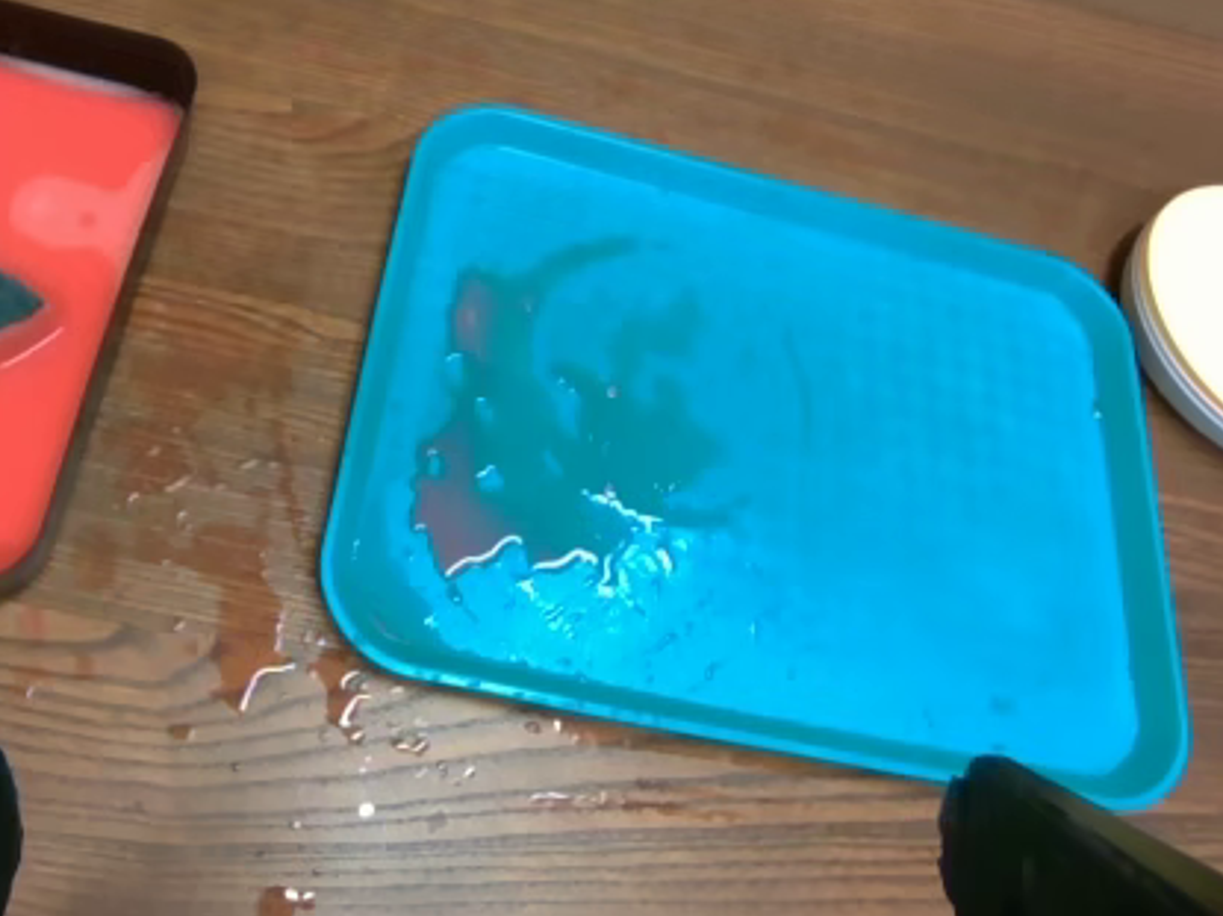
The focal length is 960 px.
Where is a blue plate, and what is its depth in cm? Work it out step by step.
Pixel: (747, 505)
Opposite edges: (363, 373), (1159, 543)
Apparent size = sqrt((1159 - 363)**2 + (543 - 373)**2) = 814 px
Real size ~ 41.2 cm
Depth = focal length * real size / apparent size = 960 * 41.2 / 814 = 48.6 cm
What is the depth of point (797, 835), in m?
0.407
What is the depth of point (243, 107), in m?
0.492
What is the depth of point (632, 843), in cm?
39.2
